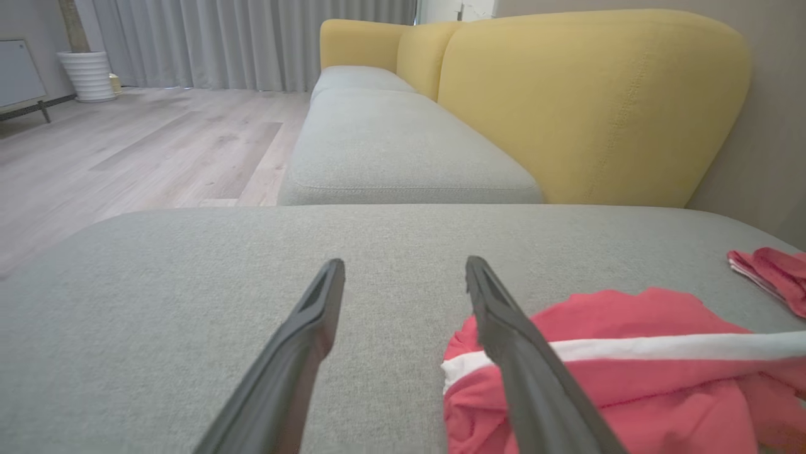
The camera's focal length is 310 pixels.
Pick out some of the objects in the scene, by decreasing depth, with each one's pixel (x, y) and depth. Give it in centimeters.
1. gray curtain: [259, 45], 306.6 cm
2. white plant pot: [88, 72], 228.1 cm
3. yellow gray sofa: [635, 107], 54.1 cm
4. red cloth: [653, 405], 15.0 cm

